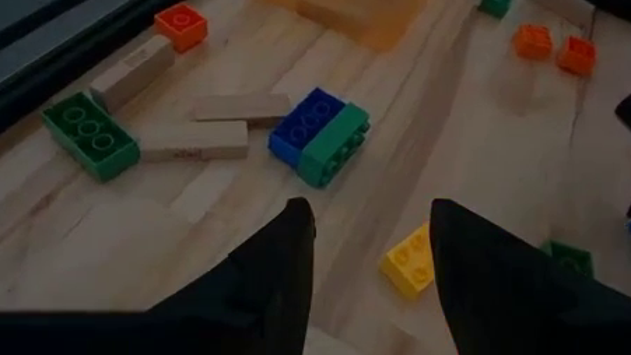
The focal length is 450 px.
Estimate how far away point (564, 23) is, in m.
0.545
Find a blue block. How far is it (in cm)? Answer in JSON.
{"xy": [319, 108], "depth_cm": 35.5}
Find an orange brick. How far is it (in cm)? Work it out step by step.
Location: (182, 24)
Edges: (168, 10), (198, 43)
Apparent size = √((198 - 168)² + (43 - 10)²) = 45 px
Physical size ≈ 3.9 cm
Depth = focal length · physical size / apparent size = 450 · 3.9 / 45 = 39.0 cm
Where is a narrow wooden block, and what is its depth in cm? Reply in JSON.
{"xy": [126, 78], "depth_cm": 34.1}
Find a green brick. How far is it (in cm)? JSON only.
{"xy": [86, 130], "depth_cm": 31.4}
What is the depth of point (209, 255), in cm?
29.2
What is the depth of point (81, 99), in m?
0.322
